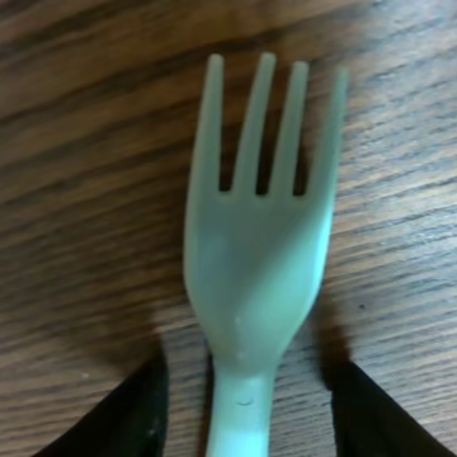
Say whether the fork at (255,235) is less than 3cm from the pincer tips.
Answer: No
